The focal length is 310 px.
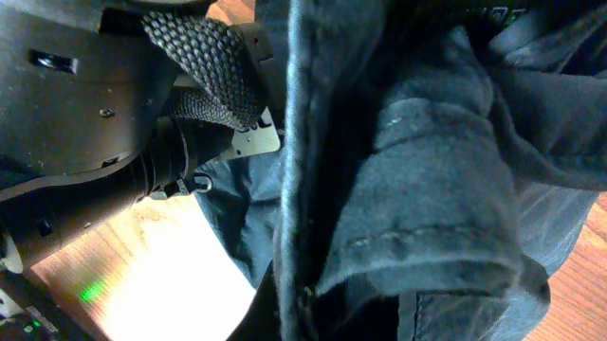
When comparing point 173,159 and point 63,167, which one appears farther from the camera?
point 173,159

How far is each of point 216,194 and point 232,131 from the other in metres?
0.119

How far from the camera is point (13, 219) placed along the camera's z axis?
9.2cm

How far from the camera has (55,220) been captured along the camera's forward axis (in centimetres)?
10.2

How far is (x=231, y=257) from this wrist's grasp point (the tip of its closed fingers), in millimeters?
208

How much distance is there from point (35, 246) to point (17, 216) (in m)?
0.013

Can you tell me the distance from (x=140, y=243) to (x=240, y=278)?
0.388ft

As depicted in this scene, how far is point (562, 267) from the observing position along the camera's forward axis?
225 millimetres

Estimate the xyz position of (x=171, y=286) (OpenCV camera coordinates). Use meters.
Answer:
(-0.137, 0.125, 0.324)

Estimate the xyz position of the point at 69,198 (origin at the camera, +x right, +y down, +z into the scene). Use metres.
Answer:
(-0.079, 0.010, 0.104)

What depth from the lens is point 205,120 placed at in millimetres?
153

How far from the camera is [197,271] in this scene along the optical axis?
12.28 inches

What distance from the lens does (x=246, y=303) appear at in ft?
0.990

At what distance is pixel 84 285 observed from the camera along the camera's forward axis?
1.172ft

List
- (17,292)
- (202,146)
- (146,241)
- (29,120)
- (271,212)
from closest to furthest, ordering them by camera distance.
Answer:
(29,120) → (202,146) → (271,212) → (146,241) → (17,292)

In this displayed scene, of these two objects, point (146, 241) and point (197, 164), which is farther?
point (146, 241)

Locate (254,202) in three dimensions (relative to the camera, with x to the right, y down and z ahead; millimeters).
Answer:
(-42, 30, 282)

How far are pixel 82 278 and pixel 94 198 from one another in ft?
1.069

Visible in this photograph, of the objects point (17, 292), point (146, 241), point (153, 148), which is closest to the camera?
point (153, 148)

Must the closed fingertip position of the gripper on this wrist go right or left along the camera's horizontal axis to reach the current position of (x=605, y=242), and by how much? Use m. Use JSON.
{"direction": "right", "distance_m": 0.216}

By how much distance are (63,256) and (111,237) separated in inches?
3.19

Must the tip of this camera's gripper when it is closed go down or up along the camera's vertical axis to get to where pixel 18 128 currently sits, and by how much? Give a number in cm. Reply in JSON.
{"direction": "up", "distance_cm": 4.5}

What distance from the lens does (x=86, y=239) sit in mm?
346

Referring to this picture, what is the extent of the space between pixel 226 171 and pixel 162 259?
0.128 m

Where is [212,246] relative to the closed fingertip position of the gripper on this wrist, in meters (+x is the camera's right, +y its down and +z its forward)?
(-0.086, 0.042, 0.208)

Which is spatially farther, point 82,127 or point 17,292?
point 17,292

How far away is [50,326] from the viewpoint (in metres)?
0.352
